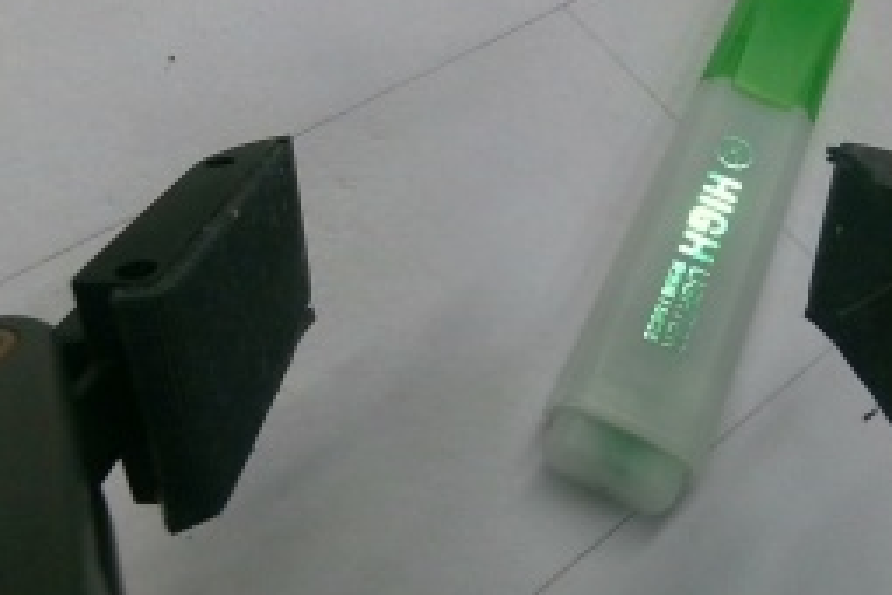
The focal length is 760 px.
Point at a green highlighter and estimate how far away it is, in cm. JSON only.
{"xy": [697, 246], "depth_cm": 13.1}
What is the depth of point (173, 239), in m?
0.08
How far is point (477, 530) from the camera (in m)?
0.12
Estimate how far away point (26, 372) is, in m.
0.07
